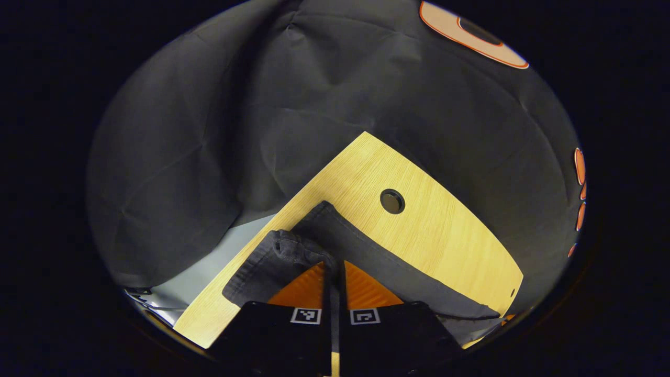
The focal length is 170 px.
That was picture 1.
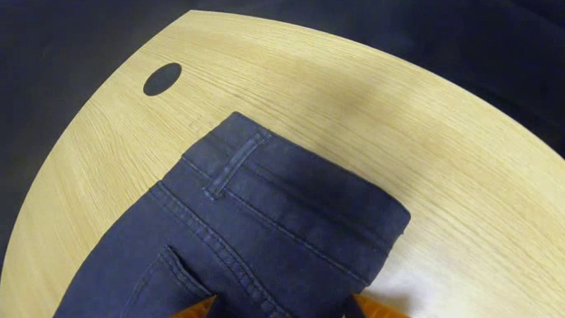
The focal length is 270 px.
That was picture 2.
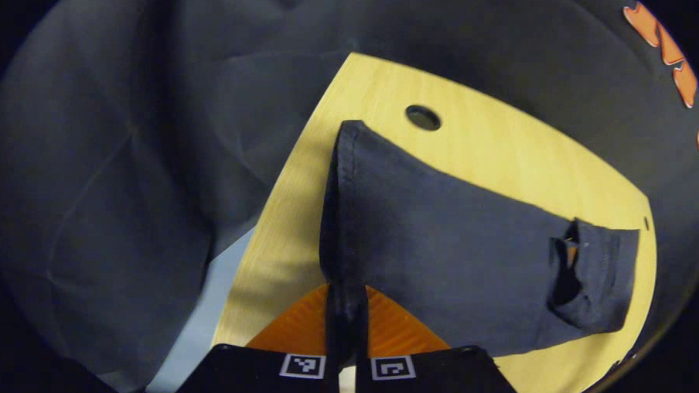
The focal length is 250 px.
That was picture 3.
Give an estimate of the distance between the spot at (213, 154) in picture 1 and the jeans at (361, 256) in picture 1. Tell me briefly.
roughly 47 cm
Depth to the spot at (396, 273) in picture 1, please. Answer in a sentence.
I'd say 20 cm.
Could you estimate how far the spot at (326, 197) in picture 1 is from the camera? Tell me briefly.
22 cm from the camera.
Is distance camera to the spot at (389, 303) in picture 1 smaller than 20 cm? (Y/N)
Y.
